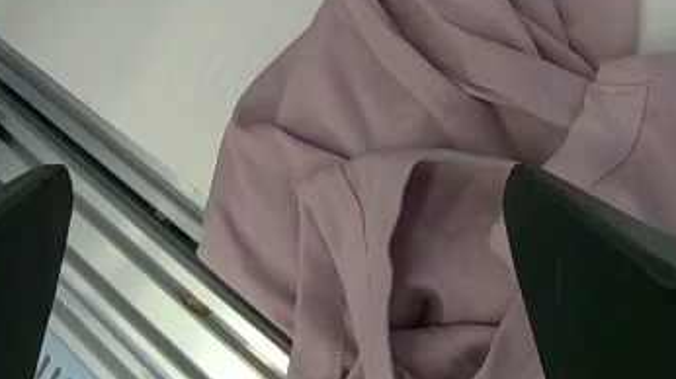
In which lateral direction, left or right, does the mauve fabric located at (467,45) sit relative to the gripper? Right.
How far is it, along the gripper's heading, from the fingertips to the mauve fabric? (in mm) 151 mm.
